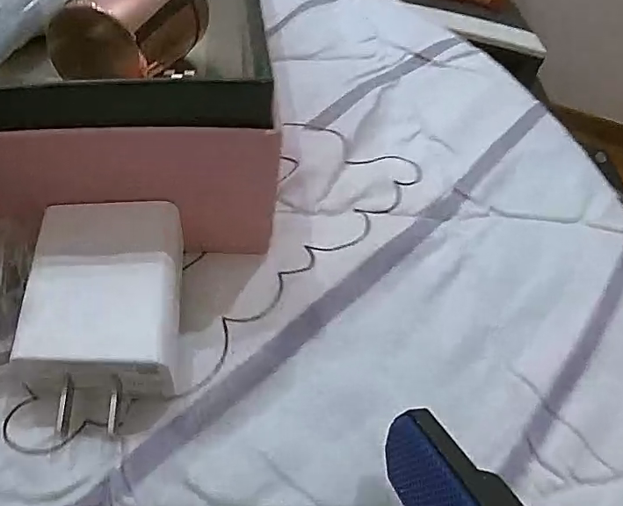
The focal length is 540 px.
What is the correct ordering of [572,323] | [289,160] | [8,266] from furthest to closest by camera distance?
[289,160]
[572,323]
[8,266]

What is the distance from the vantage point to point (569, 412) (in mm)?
144

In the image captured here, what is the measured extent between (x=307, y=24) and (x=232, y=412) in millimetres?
202

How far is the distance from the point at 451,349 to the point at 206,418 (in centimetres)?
7.1

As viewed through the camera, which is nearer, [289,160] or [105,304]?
[105,304]

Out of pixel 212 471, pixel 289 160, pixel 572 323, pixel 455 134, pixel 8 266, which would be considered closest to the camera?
pixel 212 471

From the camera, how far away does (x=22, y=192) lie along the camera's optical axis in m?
0.135

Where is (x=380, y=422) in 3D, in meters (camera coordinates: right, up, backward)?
(0.019, -0.042, -0.134)

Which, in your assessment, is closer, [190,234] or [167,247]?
[167,247]

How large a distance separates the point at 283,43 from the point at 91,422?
19.0 cm

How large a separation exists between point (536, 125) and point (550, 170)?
3.2 cm

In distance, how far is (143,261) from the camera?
132 mm

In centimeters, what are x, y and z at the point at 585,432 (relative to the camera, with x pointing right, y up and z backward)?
(8.4, -5.0, -14.0)

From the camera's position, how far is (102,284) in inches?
4.93

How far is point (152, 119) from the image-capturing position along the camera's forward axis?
126 mm

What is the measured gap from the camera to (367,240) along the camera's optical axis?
17.2cm

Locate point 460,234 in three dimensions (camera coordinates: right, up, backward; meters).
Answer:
(0.051, 0.006, -0.180)

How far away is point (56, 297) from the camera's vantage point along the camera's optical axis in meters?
0.121

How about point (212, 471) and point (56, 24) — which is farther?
point (56, 24)

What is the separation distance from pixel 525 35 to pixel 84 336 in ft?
3.852

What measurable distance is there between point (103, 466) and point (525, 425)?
0.368 ft

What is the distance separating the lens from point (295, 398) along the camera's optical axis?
0.135 metres

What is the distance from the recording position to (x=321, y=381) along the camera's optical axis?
0.139m
